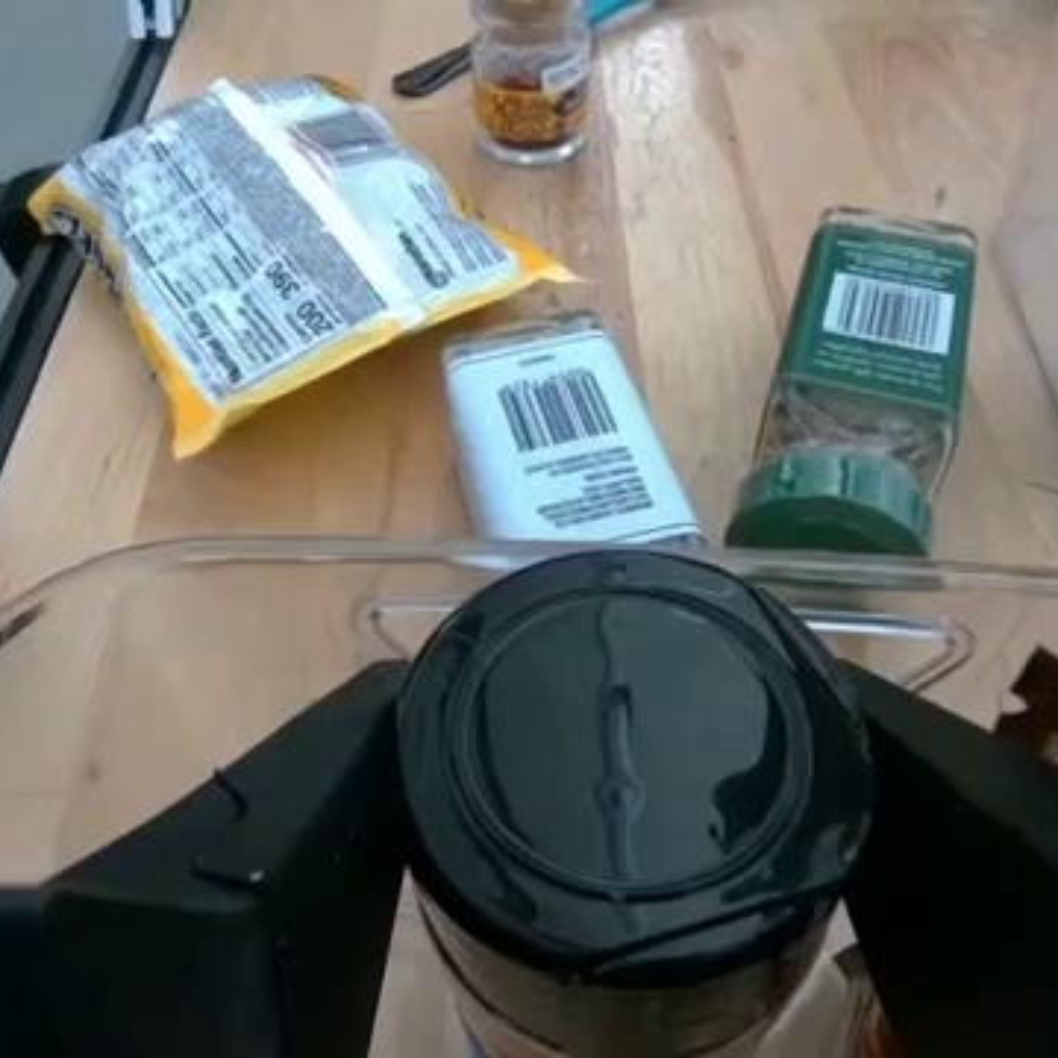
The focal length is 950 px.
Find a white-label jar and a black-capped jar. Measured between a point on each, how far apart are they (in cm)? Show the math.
White-label jar: pixel (562, 433), depth ≈ 20.9 cm
Black-capped jar: pixel (618, 771), depth ≈ 8.4 cm
Difference across the image ≈ 4.3 cm
Depth difference = 20.9 - 8.4 = 12.5 cm
Distance = √(difference across the image² + depth difference²) = √(4.3² + 12.5²) = 13.2 cm
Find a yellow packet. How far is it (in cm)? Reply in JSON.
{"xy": [274, 242], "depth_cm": 26.4}
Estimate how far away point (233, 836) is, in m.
0.064
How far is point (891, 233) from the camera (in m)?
0.246
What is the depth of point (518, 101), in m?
0.326
